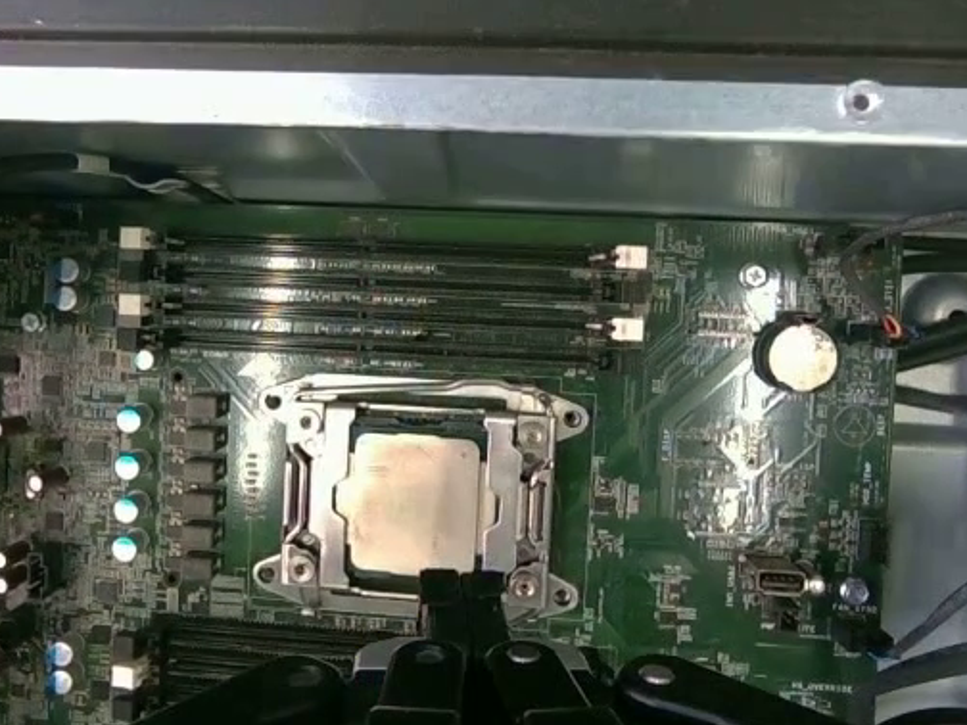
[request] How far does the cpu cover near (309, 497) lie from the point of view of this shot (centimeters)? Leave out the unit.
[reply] 23.8
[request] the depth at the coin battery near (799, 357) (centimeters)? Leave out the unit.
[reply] 22.4
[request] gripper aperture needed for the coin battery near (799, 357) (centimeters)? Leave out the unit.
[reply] 2.5
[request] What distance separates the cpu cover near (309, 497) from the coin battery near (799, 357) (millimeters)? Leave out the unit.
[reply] 153
